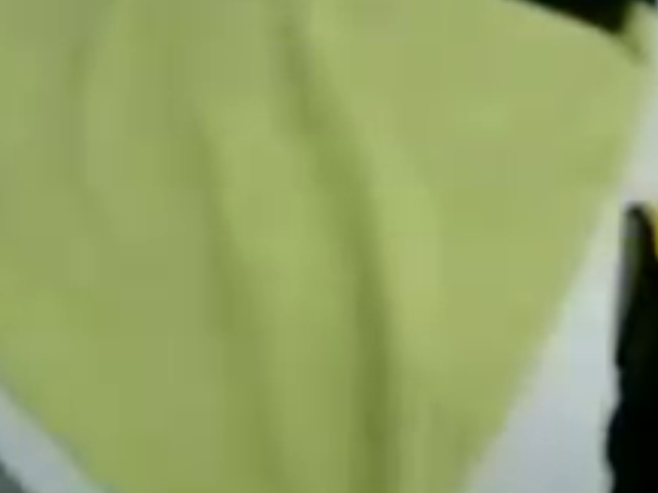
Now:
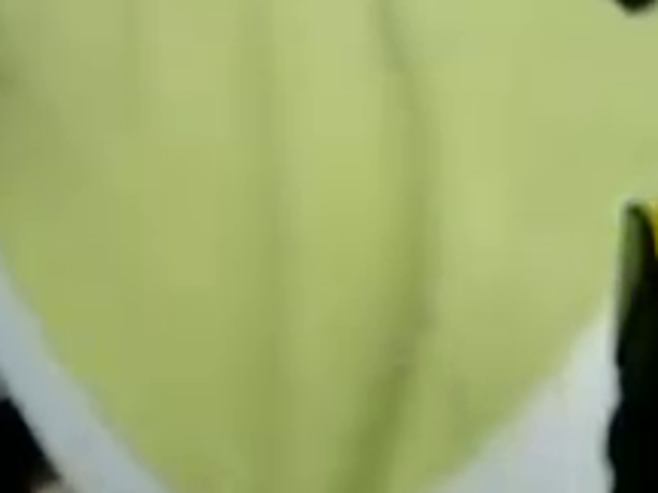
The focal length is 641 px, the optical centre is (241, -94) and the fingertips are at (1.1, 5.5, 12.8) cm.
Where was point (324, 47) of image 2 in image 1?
[250, 131]
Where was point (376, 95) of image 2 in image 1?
[306, 164]
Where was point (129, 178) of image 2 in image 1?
[95, 281]
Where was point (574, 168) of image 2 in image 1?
[506, 196]
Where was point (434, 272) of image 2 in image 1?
[393, 310]
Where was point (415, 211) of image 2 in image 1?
[363, 262]
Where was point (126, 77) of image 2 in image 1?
[73, 191]
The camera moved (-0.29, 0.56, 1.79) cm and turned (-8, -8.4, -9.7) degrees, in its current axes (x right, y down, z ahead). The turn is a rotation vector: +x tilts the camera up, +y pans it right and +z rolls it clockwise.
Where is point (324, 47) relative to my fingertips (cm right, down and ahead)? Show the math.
In image 1: (250, 131)
Lens distortion: too large to triangulate
Estimated depth ~ 20.2 cm
Right of the camera = (x - centre x) * depth / focal length = (324 - 241) * 20.2 / 641 = 2.6 cm
Down from the camera = (y - centre y) * depth / focal length = (47 - (-94)) * 20.2 / 641 = 4.4 cm
From the fingertips = (right, down, depth) - fingertips = (2.6, 4.4, 20.2) - (1.1, 5.5, 12.8) = (1.5, -1.1, 7.4) cm
Is that point where the fingertips would close? no
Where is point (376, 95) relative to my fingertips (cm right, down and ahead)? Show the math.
In image 1: (306, 164)
Lens distortion: too large to triangulate
Estimated depth ~ 18.6 cm
Right of the camera ~ 4.1 cm
Down from the camera ~ 5.8 cm
From the fingertips = (right, down, depth) - fingertips = (4.1, 5.8, 18.6) - (1.1, 5.5, 12.8) = (3.0, 0.3, 5.8) cm
Is that point where the fingertips would close? no
